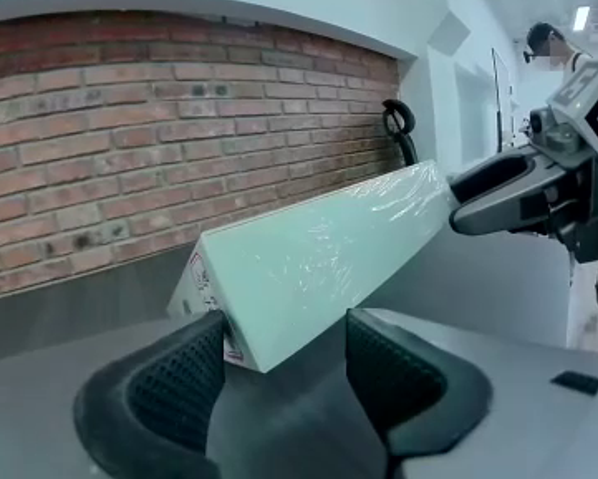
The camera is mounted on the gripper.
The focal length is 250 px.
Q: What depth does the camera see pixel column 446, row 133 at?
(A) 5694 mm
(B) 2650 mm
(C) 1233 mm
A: C
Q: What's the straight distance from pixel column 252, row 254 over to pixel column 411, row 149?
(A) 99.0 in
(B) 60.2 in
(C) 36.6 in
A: C
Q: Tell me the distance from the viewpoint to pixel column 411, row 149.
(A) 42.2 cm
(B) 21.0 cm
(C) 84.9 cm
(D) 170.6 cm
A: C
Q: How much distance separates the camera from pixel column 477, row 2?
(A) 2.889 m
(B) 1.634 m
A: B
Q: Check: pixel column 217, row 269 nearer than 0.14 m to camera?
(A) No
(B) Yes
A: B
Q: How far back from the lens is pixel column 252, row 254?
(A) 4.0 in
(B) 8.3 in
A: A
